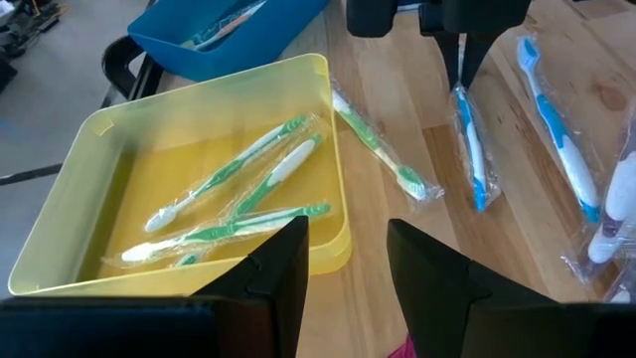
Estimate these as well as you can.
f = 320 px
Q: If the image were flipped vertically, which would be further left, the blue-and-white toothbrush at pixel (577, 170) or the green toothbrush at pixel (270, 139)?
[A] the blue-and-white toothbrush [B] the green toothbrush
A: B
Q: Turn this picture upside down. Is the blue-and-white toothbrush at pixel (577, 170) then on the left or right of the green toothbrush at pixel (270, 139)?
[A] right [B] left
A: B
